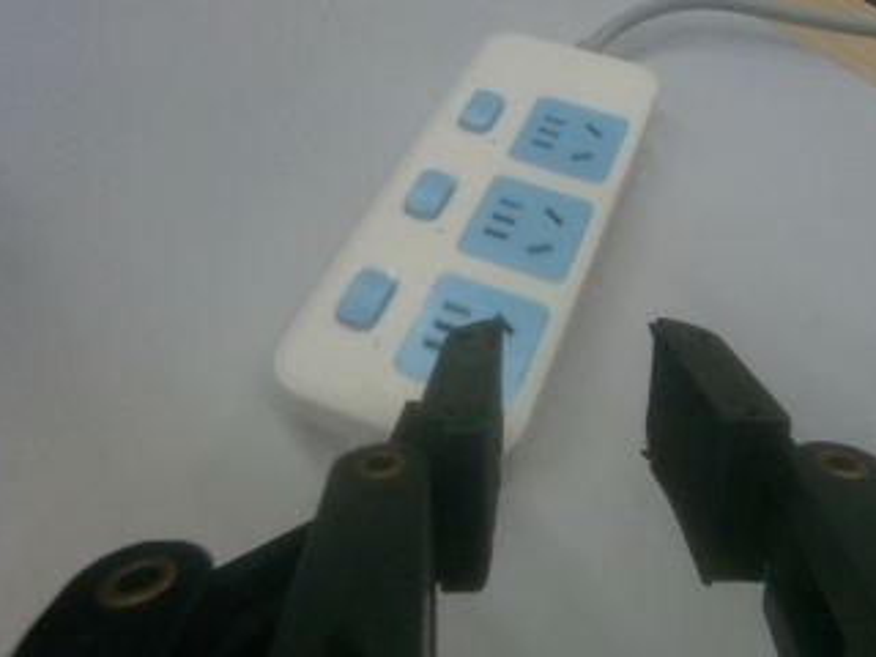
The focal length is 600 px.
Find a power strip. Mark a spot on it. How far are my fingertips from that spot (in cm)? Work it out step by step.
Where the fingertips would meet: at (571, 363), depth ≈ 11.2 cm
Power strip: at (472, 247), depth ≈ 17.9 cm
Ahead = object depth − fingertip depth = 17.9 − 11.2 = 6.7 cm
Right of the fingertips ≈ -2.5 cm
Down from the fingertips ≈ -3.1 cm
Straight-line distance = √(ahead² + right² + down²) = √(6.7² + (-2.5)² + (-3.1)²) = 7.8 cm
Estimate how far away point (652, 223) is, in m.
0.227
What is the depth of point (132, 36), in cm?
26.6
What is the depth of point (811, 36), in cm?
29.5
